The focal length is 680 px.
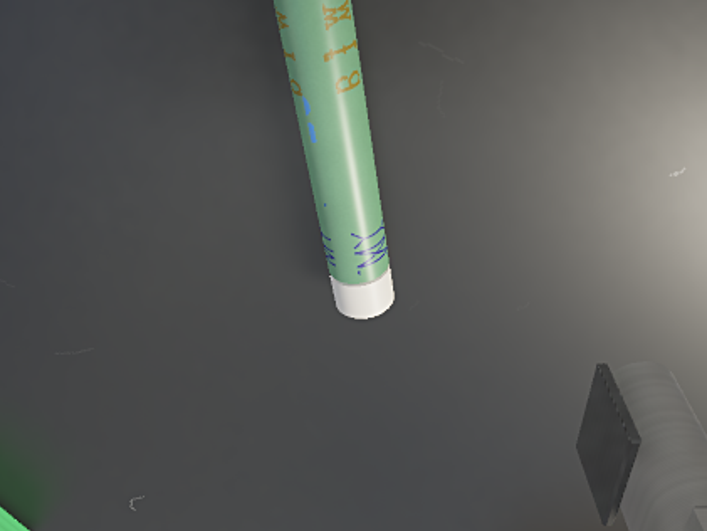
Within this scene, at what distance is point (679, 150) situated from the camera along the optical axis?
0.610 ft

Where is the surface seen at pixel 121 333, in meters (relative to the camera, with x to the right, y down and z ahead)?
(-0.075, 0.022, 0.225)

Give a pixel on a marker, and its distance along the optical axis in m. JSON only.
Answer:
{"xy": [323, 59], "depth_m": 0.154}

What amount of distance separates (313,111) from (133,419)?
0.14 metres

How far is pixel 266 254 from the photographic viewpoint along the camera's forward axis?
207mm

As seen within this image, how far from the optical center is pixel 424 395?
9.48 inches

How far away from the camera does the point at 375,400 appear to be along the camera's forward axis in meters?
0.24

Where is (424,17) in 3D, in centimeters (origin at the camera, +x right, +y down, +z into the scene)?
(1.7, -6.1, 16.6)

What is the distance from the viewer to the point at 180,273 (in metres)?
0.21

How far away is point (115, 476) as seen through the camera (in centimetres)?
26.6

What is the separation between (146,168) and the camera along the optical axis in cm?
19.0

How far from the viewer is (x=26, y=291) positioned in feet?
0.70
